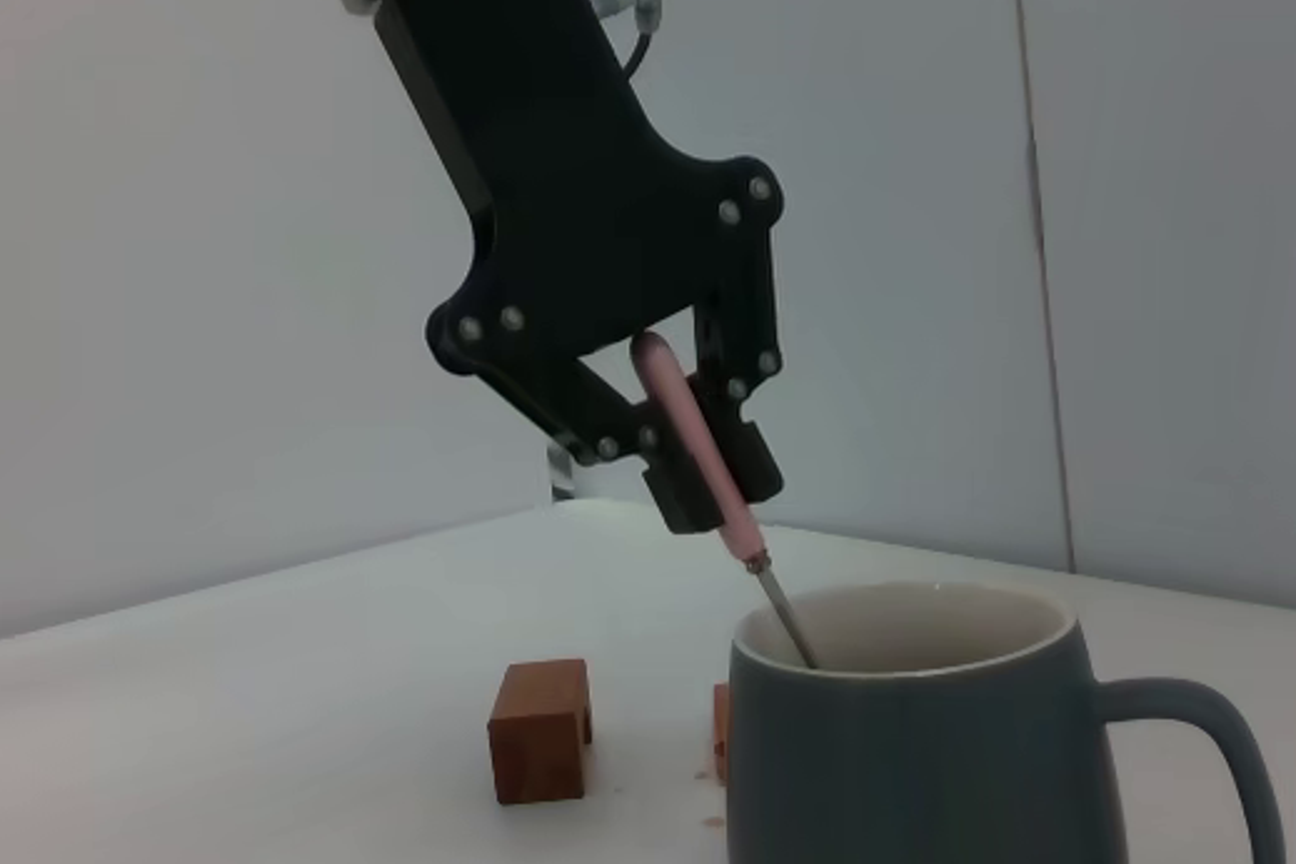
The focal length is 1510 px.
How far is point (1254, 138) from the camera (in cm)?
61.0
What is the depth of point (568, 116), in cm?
31.8
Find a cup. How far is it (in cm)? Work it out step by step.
Location: (927, 810)
Edge pixels: (727, 771), (1264, 771)
Span in the image = 1264 - 727 = 537 px
Actual span ≈ 11.8 cm
Distance from the camera = focal length × actual span / span in the image = 1510 × 11.8 / 537 = 33.2 cm
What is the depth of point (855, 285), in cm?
80.9
